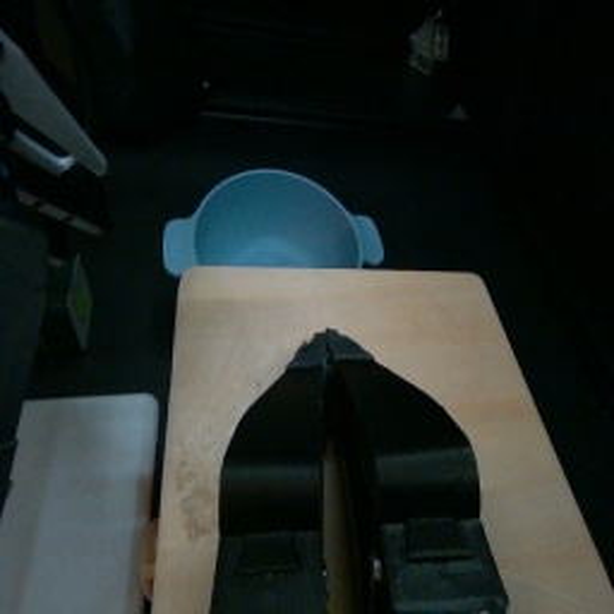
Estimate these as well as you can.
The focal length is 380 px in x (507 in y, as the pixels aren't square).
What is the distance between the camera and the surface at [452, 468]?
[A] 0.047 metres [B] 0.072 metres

B

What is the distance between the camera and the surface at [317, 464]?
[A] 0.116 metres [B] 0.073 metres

B

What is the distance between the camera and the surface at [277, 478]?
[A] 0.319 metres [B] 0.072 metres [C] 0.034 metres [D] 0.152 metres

B

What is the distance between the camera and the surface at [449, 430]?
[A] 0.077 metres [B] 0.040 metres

A

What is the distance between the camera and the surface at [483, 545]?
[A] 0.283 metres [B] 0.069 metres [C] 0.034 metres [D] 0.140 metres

B

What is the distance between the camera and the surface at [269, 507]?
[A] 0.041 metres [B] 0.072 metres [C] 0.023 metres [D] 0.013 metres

B

